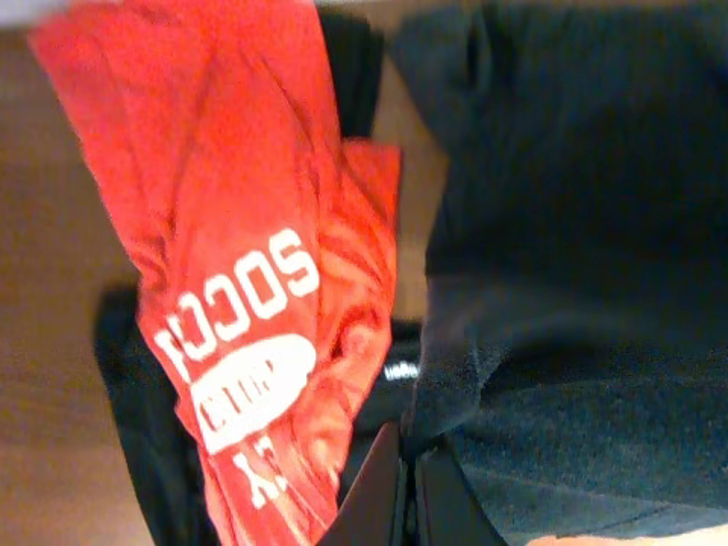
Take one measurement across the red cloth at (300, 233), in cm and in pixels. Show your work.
Real size ≈ 24.6 cm
Edges: (140, 294), (396, 197)
Apparent size = √((396 - 140)² + (294 - 197)²) = 274 px
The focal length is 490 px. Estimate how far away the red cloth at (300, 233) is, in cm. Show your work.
Depth = focal length × real size / apparent size = 490 × 24.6 / 274 = 44.0 cm
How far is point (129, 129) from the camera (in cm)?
46.3
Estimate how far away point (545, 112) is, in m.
0.434
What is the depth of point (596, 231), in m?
0.403
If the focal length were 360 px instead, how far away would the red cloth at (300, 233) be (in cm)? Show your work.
Depth = focal length × real size / apparent size = 360 × 24.6 / 274 = 32.3 cm
